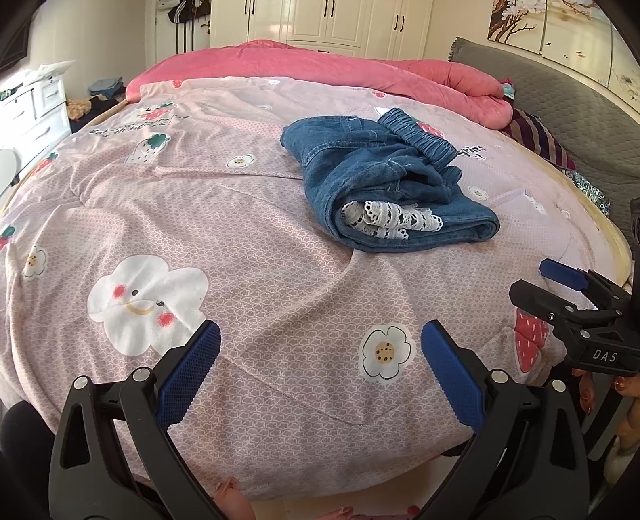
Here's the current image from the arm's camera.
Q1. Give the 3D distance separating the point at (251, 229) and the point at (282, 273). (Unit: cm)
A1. 4.5 centimetres

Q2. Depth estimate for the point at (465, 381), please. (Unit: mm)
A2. 66 millimetres

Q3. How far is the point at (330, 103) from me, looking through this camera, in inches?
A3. 18.1 inches

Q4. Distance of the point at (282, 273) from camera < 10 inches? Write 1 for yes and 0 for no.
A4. 1

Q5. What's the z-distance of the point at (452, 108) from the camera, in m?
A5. 0.692 metres

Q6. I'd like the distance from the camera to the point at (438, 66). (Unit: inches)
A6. 31.7 inches

